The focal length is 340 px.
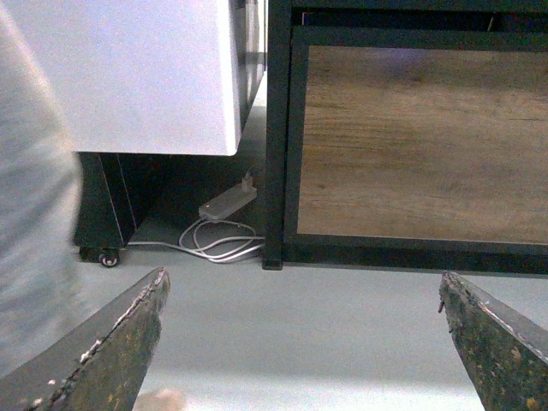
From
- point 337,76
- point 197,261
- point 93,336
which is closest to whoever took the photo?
point 93,336

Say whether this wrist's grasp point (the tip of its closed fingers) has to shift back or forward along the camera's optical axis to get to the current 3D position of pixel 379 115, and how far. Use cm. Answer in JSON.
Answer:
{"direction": "forward", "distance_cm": 53.9}

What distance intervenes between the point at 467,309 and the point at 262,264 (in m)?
0.77

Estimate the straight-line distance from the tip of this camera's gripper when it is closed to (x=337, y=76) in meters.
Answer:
0.58

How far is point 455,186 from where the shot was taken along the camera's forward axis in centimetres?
71.1

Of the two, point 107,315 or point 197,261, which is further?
point 197,261

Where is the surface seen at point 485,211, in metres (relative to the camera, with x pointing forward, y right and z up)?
(0.743, 0.465, -0.002)

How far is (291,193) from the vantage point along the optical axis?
731 mm

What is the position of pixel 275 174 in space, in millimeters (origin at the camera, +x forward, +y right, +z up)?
(708, 4, 74)

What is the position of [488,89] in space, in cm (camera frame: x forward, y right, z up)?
(60.6, 38.5, 21.6)

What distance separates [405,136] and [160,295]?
65.5 centimetres

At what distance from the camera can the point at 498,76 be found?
0.59 m

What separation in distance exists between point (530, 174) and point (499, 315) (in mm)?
783

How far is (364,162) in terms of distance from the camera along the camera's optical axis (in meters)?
0.69

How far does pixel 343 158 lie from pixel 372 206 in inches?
5.31

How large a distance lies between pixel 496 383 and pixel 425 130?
649 mm

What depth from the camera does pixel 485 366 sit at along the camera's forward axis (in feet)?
0.27

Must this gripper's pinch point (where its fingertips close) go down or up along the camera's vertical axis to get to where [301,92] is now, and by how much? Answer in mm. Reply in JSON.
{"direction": "up", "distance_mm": 235}

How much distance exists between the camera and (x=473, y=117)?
63.3cm

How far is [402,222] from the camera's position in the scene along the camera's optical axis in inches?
30.27

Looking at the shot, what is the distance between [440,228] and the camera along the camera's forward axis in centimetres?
77.2

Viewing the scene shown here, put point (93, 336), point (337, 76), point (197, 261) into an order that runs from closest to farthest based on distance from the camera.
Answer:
point (93, 336) → point (337, 76) → point (197, 261)

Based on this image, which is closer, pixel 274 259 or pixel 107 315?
pixel 107 315

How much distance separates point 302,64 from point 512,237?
0.62 metres

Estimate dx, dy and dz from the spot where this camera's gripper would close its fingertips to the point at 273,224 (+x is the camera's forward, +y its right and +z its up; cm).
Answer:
(68.1, -0.9, -1.2)

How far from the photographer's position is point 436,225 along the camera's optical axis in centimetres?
76.8

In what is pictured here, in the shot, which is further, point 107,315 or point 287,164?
point 287,164
